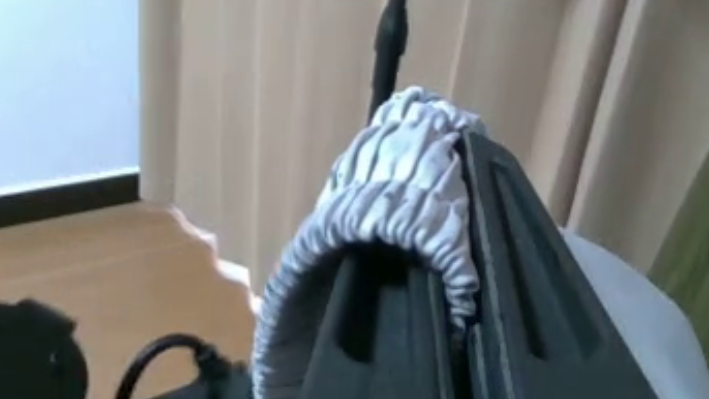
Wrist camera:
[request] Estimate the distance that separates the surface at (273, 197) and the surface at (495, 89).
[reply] Somewhere around 598mm.
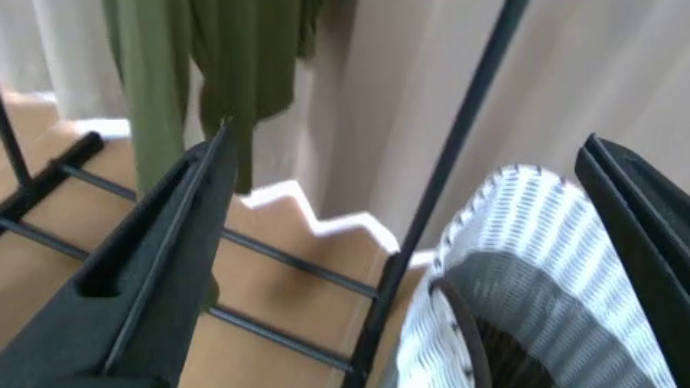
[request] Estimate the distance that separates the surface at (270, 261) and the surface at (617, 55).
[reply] Somewhere around 715mm.
